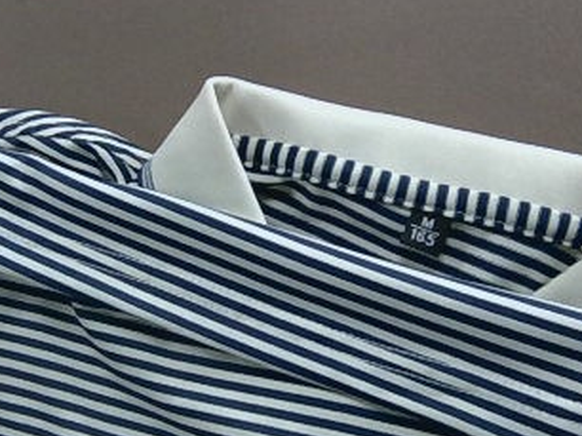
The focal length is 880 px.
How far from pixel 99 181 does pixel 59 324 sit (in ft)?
0.178

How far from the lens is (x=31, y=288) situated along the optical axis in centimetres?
30.7

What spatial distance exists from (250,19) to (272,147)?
0.054 m

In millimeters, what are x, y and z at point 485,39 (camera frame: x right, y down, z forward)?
(68, -62, 312)

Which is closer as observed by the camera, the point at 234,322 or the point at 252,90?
the point at 234,322

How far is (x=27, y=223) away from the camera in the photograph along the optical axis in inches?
11.70

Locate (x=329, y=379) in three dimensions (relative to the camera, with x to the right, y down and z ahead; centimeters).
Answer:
(1.2, 5.2, 27.8)

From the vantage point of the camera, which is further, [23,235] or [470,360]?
[23,235]

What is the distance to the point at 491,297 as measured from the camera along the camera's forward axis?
0.892 feet

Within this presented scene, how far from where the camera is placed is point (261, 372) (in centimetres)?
28.6

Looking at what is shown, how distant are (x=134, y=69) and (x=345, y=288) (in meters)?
0.119

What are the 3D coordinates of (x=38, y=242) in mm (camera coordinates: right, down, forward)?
(-85, 8, 296)

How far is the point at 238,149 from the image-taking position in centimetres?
30.3

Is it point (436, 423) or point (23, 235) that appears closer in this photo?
point (436, 423)

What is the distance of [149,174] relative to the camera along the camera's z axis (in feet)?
0.998

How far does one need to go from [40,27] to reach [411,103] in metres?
0.142

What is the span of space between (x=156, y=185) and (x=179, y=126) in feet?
0.071

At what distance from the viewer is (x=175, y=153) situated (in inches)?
11.83

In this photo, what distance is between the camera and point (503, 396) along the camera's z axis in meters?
0.269

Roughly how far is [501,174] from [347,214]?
0.052m

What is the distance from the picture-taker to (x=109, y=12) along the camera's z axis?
0.333m
